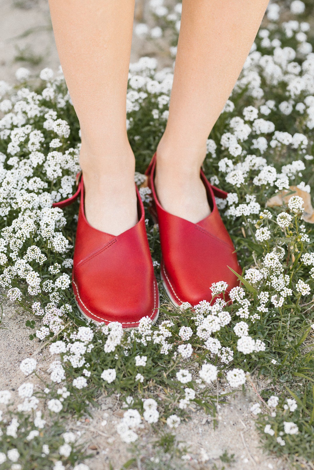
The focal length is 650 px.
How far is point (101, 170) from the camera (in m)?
0.745
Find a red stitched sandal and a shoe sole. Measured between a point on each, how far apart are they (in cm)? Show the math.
Red stitched sandal: pixel (193, 249), depth ~ 76.5 cm
Shoe sole: pixel (124, 329), depth ~ 73.1 cm
Gap in the image plane ~ 12.0 cm
Depth gap = 76.5 - 73.1 = 3.4 cm
Total distance = sqrt(gap in the image plane**2 + depth gap**2) = sqrt(12.0**2 + 3.4**2) = 12.5 cm
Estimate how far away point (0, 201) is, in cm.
80.0
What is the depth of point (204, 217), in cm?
79.8
